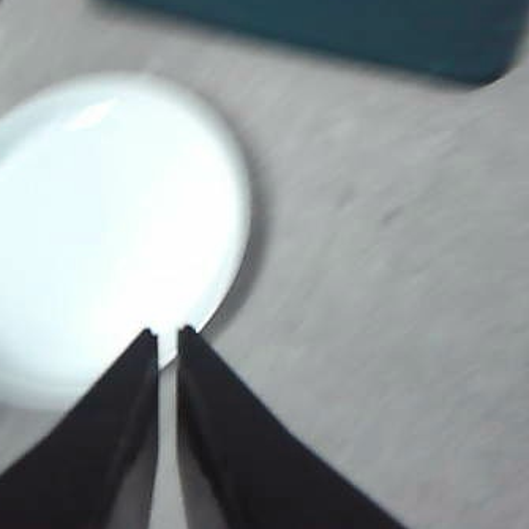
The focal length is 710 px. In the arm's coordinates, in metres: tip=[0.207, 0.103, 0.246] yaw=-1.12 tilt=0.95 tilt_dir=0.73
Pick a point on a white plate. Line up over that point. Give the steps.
White plate: pixel (89, 229)
Spot straight below the gripper: (348, 498)
Error right in the image ~ -0.124 m
Error up in the image ~ 0.139 m
Image right, in the arm's axes = (cos(yaw), sin(yaw)) = (cos(-1.12), sin(-1.12)) = (0.436, -0.900)
Image up, in the arm's axes = (-sin(yaw), cos(yaw)) = (0.900, 0.436)
Move = error right * image right + error up * image up = -0.124 * (0.436, -0.900) + 0.139 * (0.900, 0.436) = (0.071, 0.172) m
Goal = tip + move = (0.207, 0.103) + (0.071, 0.172) = (0.278, 0.275) m
Length of the move = sqrt(0.071**2 + 0.172**2) = 0.186 m
Lined up before moving (within 0.02 m)? 0.186 >= 0.02, so no
